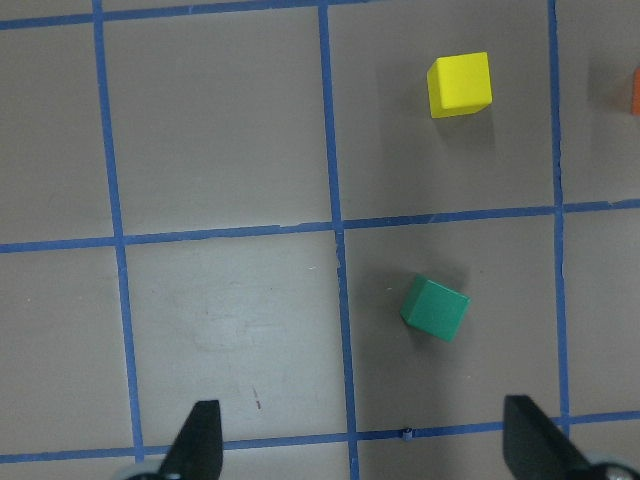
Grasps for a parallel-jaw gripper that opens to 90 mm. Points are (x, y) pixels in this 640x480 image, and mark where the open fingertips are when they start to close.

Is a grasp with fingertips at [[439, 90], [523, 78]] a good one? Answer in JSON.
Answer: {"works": false, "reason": "finger_hits_object"}

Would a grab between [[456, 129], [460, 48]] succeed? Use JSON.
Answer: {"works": true}

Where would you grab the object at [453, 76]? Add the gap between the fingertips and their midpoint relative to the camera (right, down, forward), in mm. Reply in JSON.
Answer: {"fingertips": [[414, 94], [497, 82]], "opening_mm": 87, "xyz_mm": [137, -158, 477]}

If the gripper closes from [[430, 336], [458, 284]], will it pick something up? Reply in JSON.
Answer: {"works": true}

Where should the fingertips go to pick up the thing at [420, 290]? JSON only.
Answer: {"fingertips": [[421, 269], [437, 340]]}

